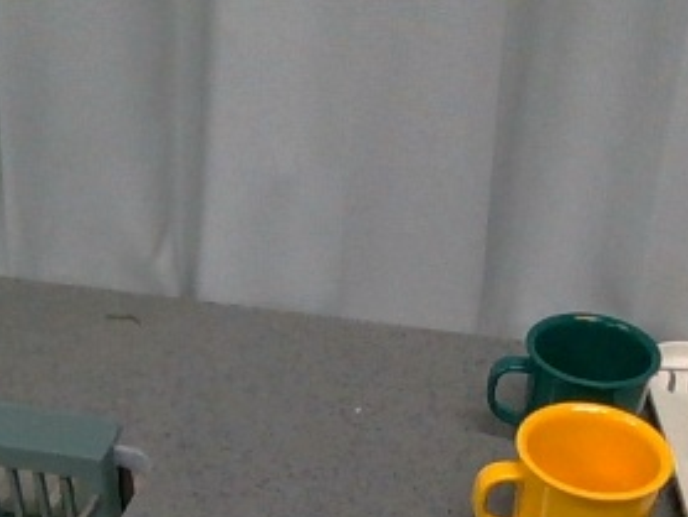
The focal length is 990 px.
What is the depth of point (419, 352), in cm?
68.5
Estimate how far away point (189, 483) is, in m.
0.554
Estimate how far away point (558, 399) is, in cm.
53.8
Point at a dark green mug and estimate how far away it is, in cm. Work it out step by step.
Position in the image: (582, 357)
Opposite edges: (488, 374), (660, 356)
Size in the image = sqrt((660 - 488)^2 + (374 - 356)^2) = 173 px
True size ≈ 9.9 cm
Depth = focal length * true size / size in the image = 990 * 9.9 / 173 = 56.7 cm
